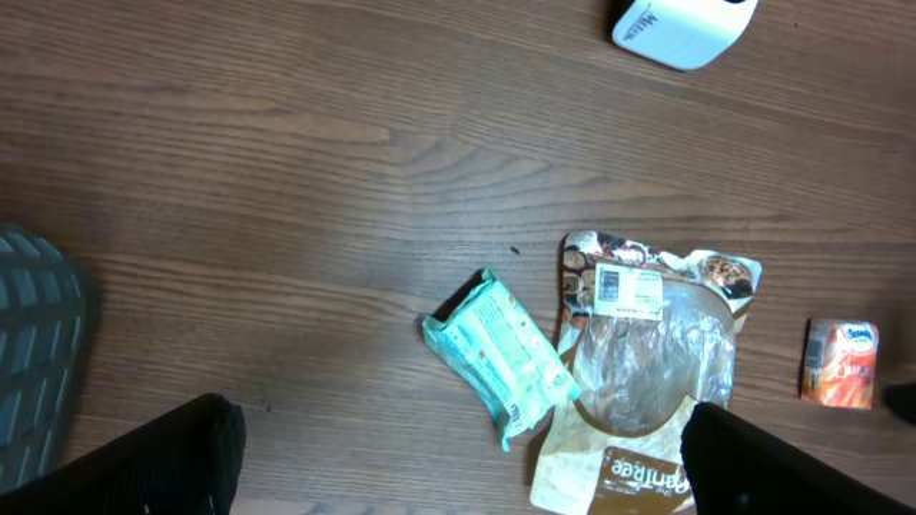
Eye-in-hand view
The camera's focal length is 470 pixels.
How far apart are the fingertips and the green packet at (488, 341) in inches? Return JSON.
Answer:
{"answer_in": 9.7}
